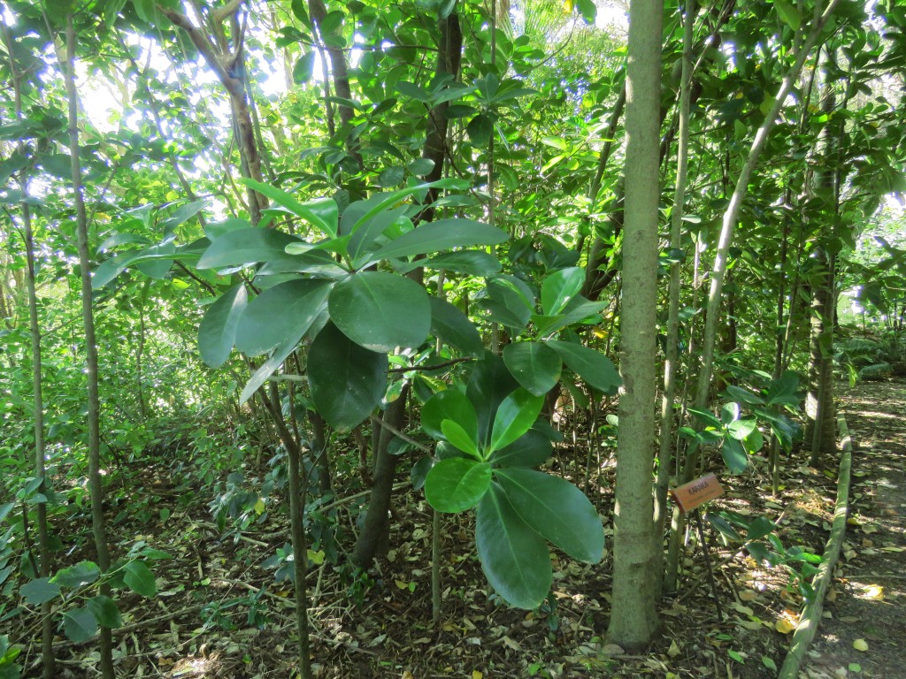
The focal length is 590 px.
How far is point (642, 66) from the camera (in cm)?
160.9
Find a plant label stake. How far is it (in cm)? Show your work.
Pixel: (692, 504)
Edge pixels: (695, 479), (717, 618)
Span in pixels = √((717 - 695)² + (618 - 479)²) = 141 px
Real span ≈ 46.3 cm
Depth = focal length · real span / span in pixels = 590 · 46.3 / 141 = 193.7 cm
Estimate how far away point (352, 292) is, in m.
0.851
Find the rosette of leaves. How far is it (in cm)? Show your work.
Pixel: (326, 288)
Edge pixels: (95, 285), (496, 270)
Span in pixels = √((496 - 95)² + (285 - 270)²) = 401 px
Real span ≈ 61.6 cm
Depth = focal length · real span / span in pixels = 590 · 61.6 / 401 = 90.6 cm
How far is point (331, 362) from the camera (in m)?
0.930
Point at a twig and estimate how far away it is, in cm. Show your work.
Pixel: (431, 367)
Edge pixels: (387, 372), (473, 360)
Span in pixels = √((473 - 387)² + (372 - 360)²) = 87 px
Real span ≈ 16.7 cm
Depth = focal length · real span / span in pixels = 590 · 16.7 / 87 = 113.3 cm
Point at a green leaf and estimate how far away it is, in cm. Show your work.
Pixel: (440, 239)
Edge pixels: (356, 264), (504, 232)
Span in pixels = √((504 - 356)² + (264 - 232)²) = 151 px
Real span ≈ 22.8 cm
Depth = focal length · real span / span in pixels = 590 · 22.8 / 151 = 89.1 cm
